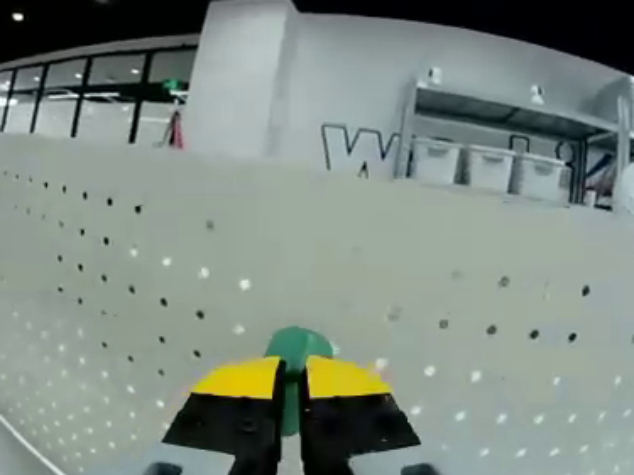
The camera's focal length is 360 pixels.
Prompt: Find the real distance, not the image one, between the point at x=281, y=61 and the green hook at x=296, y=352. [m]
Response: 2.644 meters

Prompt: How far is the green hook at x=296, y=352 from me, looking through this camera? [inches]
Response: 4.8 inches

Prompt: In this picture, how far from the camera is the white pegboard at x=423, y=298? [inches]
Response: 6.6 inches

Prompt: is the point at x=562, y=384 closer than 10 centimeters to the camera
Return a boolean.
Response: false

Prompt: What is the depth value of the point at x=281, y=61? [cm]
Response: 239.5 centimeters

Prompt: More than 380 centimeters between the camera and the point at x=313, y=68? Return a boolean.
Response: false

